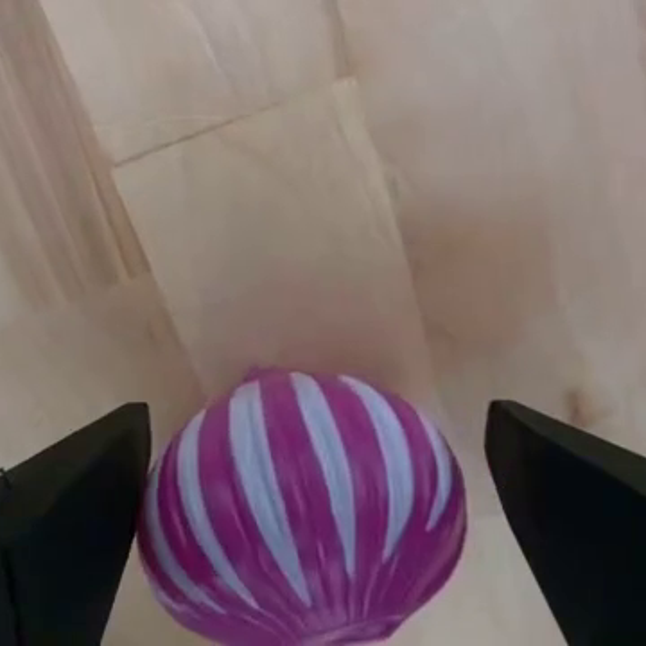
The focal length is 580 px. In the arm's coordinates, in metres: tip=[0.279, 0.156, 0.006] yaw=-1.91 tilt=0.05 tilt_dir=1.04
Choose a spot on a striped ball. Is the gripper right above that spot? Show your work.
Striped ball: at (304, 519)
Where the gripper would land: (317, 425)
Gap right in the picture ≈ -0.003 m
Gap up in the picture ≈ 0.003 m
Picture right, in the arm's axes = (cos(yaw), sin(yaw)) = (cos(-1.91), sin(-1.91)) = (-0.333, -0.943)
Picture up, in the arm's axes = (-sin(yaw), cos(yaw)) = (0.943, -0.333)
Move = gap right * picture right + gap up * picture up = -0.003 * (-0.333, -0.943) + 0.003 * (0.943, -0.333) = (0.004, 0.002) m
New position = tip + move = (0.279, 0.156) + (0.004, 0.002) = (0.283, 0.158) m
Distance to move = sqrt(0.004^2 + 0.002^2) = 0.004 m
Lined up (within 0.02 m)? 0.004 < 0.02, so yes
